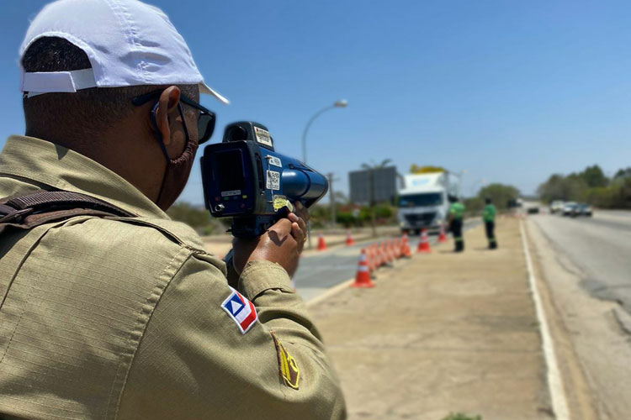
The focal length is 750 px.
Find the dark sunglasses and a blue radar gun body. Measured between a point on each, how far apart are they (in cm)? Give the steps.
Dark sunglasses: pixel (201, 120), depth ≈ 113.6 cm
Blue radar gun body: pixel (254, 181), depth ≈ 115.4 cm
Gap in the image plane ≈ 12.0 cm
Depth gap = 115.4 - 113.6 = 1.8 cm
Distance = √(gap in the image plane² + depth gap²) = √(12.0² + 1.8²) = 12.1 cm
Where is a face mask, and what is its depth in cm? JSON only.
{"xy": [176, 170], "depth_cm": 111.2}
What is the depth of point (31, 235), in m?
1.005
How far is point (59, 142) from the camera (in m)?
1.063
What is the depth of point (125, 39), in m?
1.064
